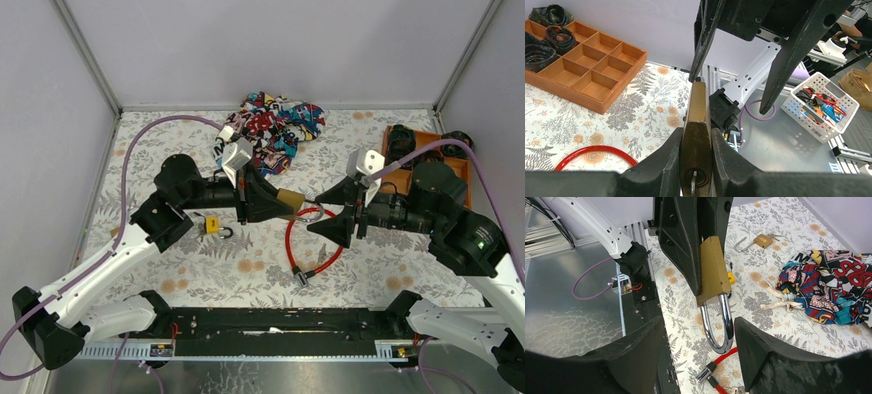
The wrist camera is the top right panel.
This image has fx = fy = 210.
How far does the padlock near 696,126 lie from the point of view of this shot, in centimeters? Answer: 10.0
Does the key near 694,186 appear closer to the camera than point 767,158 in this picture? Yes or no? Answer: yes
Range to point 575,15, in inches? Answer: 27.5
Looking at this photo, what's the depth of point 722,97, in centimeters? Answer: 50.5
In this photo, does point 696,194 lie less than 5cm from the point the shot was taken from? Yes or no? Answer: no
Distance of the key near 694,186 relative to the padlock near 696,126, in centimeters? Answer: 3.2
